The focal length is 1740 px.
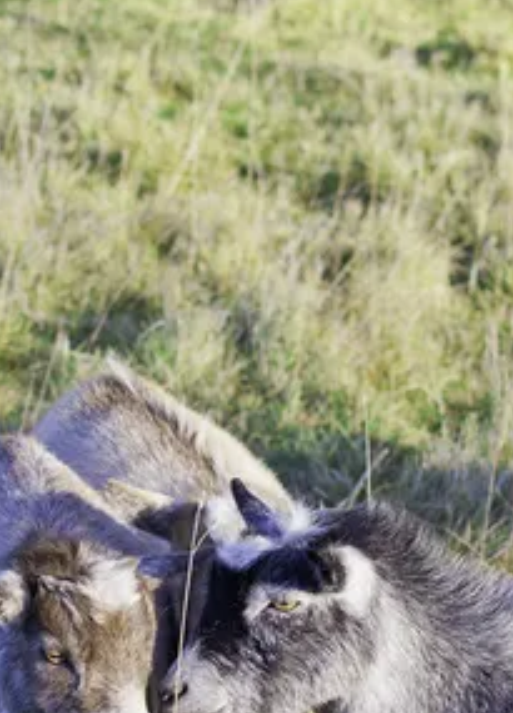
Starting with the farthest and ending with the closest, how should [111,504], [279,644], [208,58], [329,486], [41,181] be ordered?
1. [208,58]
2. [41,181]
3. [329,486]
4. [111,504]
5. [279,644]

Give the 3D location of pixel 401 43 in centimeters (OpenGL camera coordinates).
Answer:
(94, 204, -1158)

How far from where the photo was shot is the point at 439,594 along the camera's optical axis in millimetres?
4380

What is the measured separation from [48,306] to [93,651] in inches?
157

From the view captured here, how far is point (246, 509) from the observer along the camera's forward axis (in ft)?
14.4

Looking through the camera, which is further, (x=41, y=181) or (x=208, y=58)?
(x=208, y=58)

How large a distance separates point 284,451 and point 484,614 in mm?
2861

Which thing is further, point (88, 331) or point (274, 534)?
point (88, 331)

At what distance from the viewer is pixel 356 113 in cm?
1012

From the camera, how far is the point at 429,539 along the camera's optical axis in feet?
14.8

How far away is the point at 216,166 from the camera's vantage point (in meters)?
9.26

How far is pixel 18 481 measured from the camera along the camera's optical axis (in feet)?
16.1

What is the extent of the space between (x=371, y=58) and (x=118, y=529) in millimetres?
6775

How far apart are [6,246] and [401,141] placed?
109 inches

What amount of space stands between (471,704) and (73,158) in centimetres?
545

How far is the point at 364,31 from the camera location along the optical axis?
11.7 meters

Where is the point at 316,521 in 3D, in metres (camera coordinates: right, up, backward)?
(0.15, -0.42, -4.40)

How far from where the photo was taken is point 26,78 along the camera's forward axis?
981 centimetres

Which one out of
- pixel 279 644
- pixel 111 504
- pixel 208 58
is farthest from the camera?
pixel 208 58

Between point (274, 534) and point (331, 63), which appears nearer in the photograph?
point (274, 534)

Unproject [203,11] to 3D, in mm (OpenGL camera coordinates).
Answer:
(-341, 2217, -11328)

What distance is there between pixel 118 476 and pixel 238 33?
6.05 meters

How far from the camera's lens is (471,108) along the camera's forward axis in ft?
33.8
